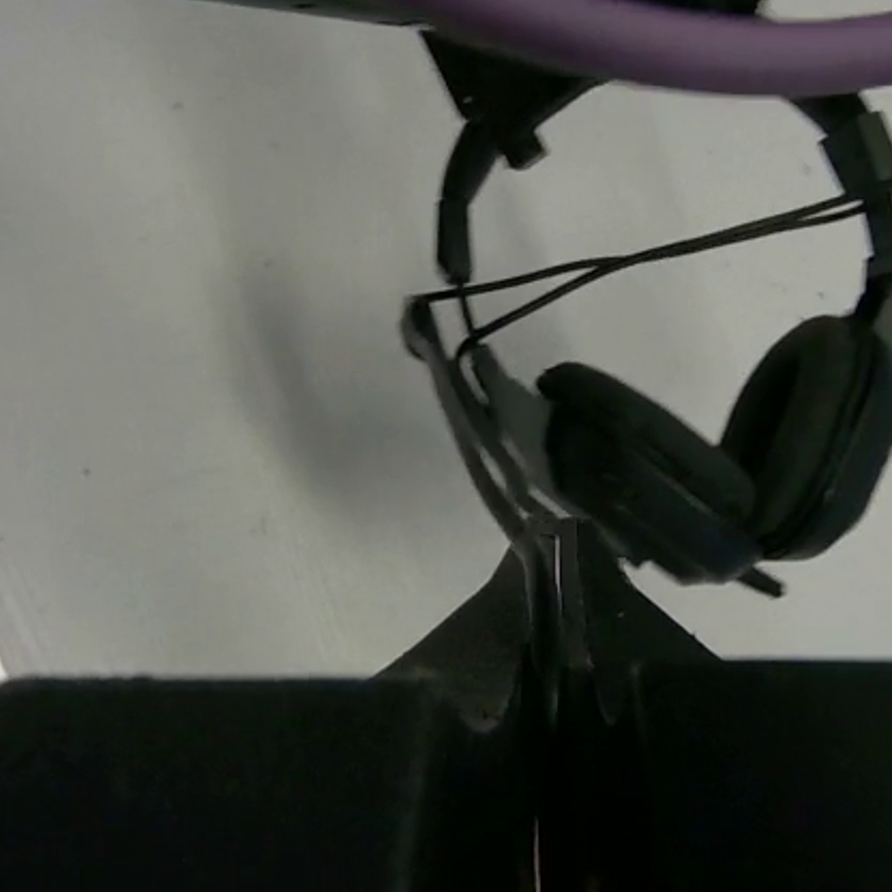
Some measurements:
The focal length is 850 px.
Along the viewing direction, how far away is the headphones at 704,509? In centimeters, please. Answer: 26.3 cm
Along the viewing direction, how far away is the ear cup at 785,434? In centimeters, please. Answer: 27.7 cm
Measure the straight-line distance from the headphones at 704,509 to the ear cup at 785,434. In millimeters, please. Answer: 40 mm
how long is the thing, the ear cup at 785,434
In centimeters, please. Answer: 7.9 cm
